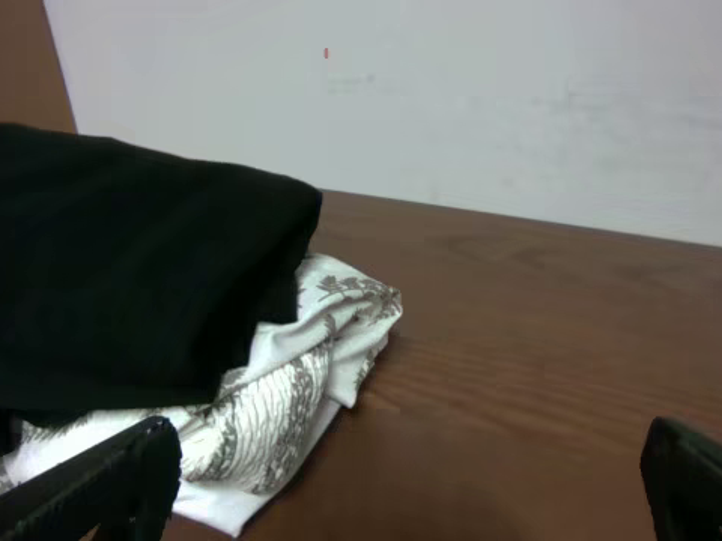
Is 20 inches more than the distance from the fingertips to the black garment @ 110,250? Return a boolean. True
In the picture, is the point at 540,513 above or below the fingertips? Below
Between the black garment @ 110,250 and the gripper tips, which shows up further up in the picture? The black garment @ 110,250
